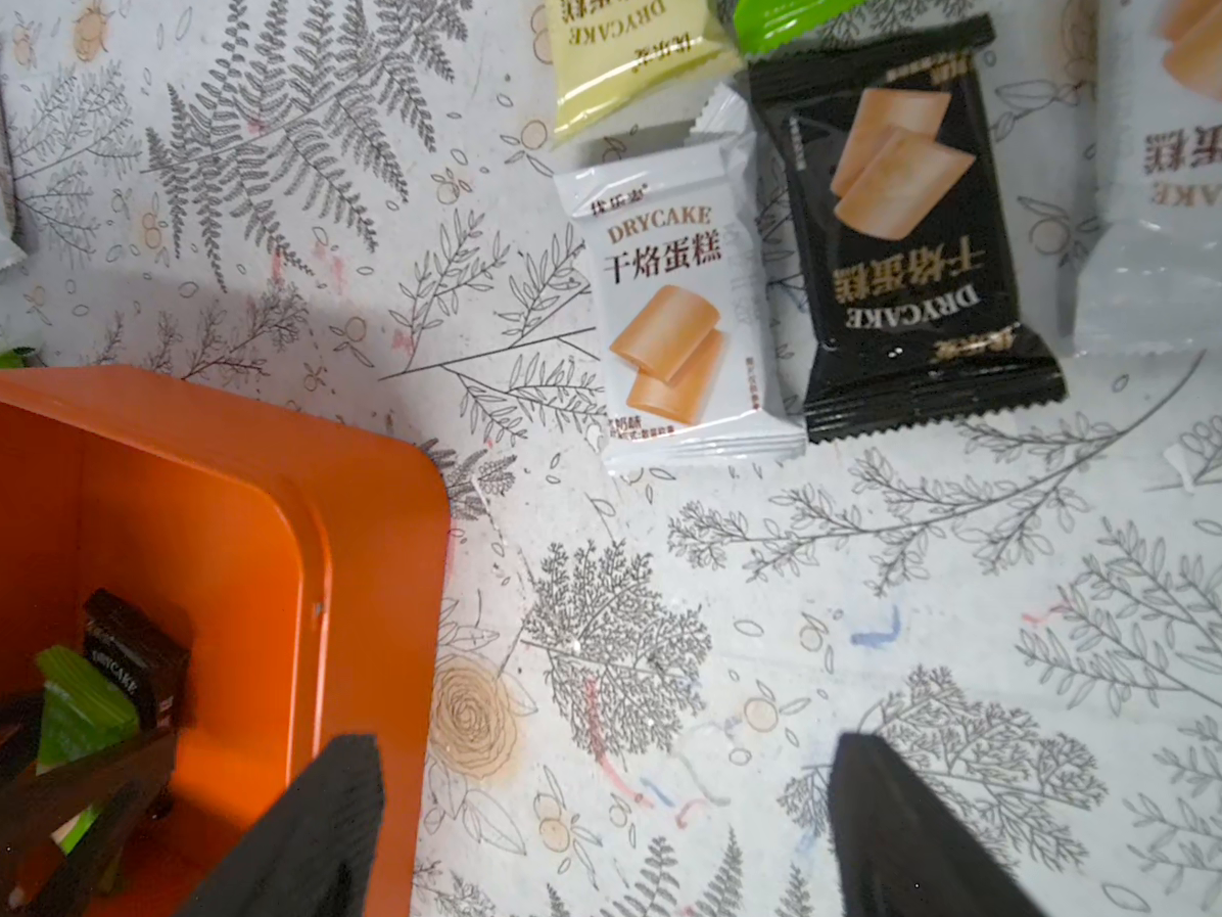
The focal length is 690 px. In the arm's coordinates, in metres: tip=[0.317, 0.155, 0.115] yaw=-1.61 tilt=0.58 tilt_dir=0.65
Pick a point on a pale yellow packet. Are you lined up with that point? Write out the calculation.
Pale yellow packet: at (630, 3)
Spot straight below the gripper: (750, 571)
Error right in the picture ≈ -0.029 m
Error up in the picture ≈ 0.139 m
Picture right, in the arm's axes = (cos(yaw), sin(yaw)) = (cos(-1.61), sin(-1.61)) = (-0.039, -0.999)
Picture up, in the arm's axes = (-sin(yaw), cos(yaw)) = (0.999, -0.039)
Move = error right * picture right + error up * picture up = -0.029 * (-0.039, -0.999) + 0.139 * (0.999, -0.039) = (0.140, 0.024) m
Target = tip + move = (0.317, 0.155) + (0.140, 0.024) = (0.457, 0.179) m
Length of the move = sqrt(0.140^2 + 0.024^2) = 0.142 m
Lined up (within 0.02 m)? 0.142 >= 0.02, so no
